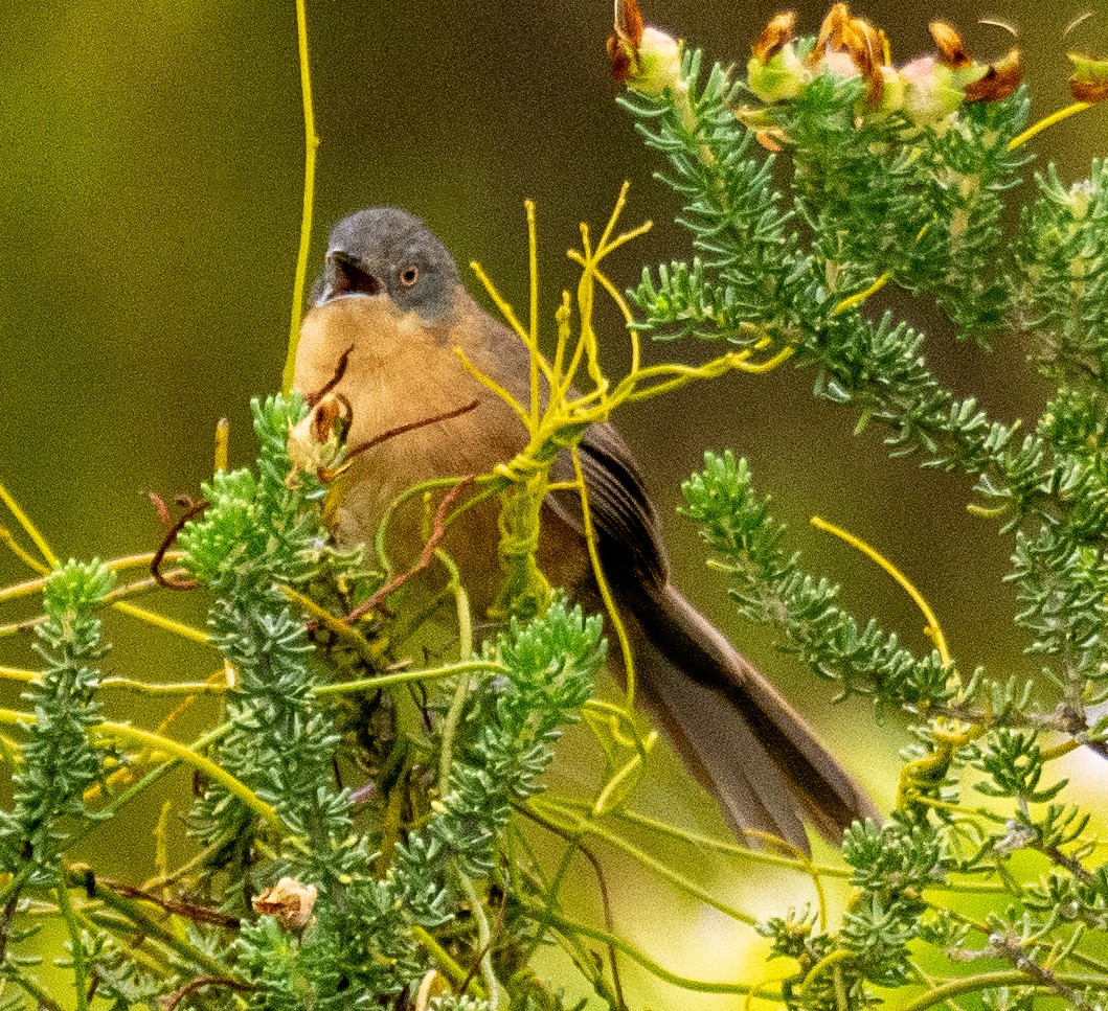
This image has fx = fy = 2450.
What's the distance from my viewpoint to the bird at (417, 380)?
Options: 17.8 inches | 28.8 inches
17.8 inches
